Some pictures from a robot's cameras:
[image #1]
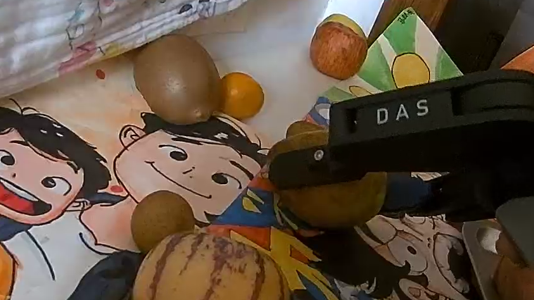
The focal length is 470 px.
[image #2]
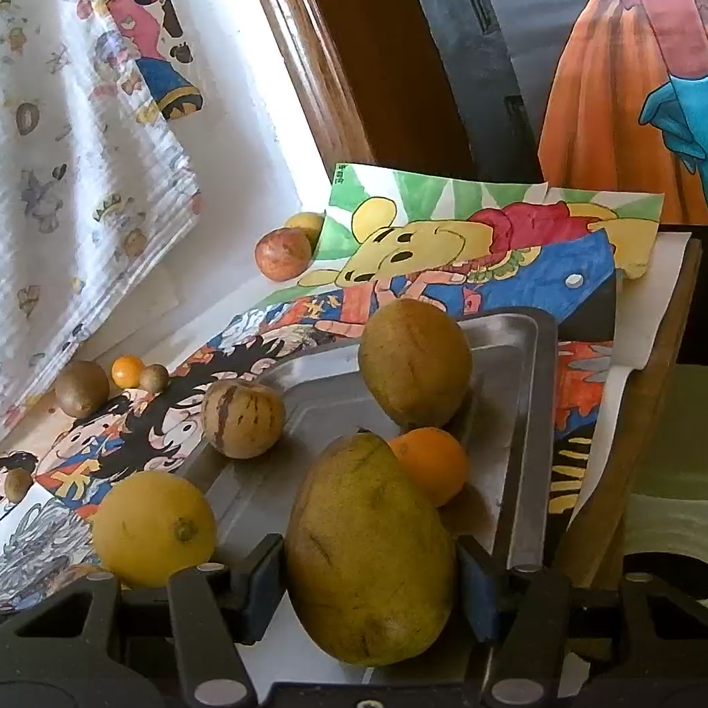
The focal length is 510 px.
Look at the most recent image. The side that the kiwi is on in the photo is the left.
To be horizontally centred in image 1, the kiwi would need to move right.
